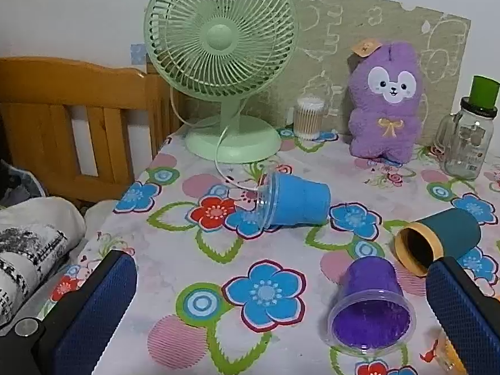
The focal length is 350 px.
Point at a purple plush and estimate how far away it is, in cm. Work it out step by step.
Location: (384, 104)
Opposite edges: (351, 103), (420, 103)
Apparent size = 420 − 351 = 69 px
Real size ≈ 12.8 cm
Distance from the camera = focal length × real size ÷ apparent size = 350 × 12.8 ÷ 69 = 64.9 cm
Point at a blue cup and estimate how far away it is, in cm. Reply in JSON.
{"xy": [297, 199], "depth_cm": 41.2}
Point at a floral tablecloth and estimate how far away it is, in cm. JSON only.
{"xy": [185, 359], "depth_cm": 25.9}
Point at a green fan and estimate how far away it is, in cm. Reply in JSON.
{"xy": [222, 53], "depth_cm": 45.2}
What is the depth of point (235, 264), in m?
0.375
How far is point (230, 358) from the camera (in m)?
0.268
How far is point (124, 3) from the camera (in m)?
0.626
